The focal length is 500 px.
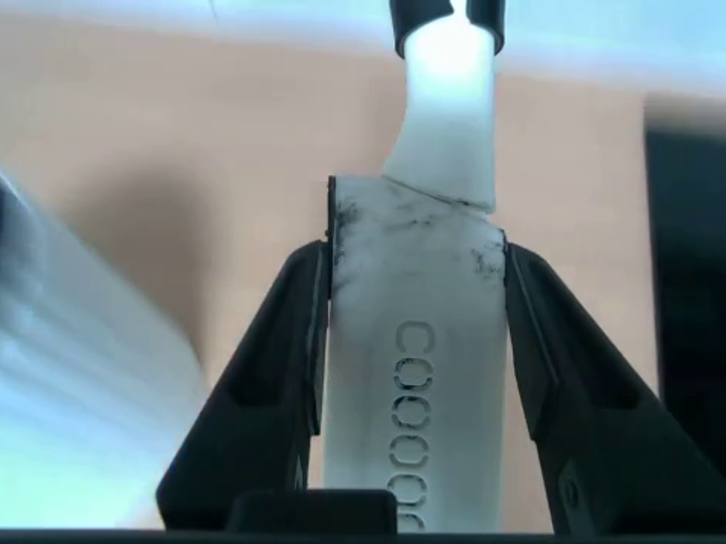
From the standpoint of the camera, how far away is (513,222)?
505 mm

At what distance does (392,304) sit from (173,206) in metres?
0.471

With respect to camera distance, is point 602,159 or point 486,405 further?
point 602,159

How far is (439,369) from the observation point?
119 millimetres

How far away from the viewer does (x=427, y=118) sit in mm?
127

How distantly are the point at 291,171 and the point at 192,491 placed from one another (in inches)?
20.10

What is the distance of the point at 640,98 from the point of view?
570 mm

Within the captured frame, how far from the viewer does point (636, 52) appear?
54.2 centimetres

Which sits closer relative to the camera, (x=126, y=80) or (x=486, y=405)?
(x=486, y=405)

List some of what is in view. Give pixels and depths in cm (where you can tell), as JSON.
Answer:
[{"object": "holder", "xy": [20, 377]}, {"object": "knife", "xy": [418, 363], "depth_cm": 11.9}]

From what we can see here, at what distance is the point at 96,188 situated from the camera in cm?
55.7

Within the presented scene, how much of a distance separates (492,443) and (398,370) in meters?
0.029

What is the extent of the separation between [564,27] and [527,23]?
4.1 cm

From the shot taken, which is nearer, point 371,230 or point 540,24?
point 371,230

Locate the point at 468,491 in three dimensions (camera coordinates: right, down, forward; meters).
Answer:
(0.025, 0.052, 0.116)

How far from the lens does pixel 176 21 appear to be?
669 millimetres

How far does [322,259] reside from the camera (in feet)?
0.404

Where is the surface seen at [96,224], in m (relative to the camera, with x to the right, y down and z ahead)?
(-0.277, -0.050, 0.524)
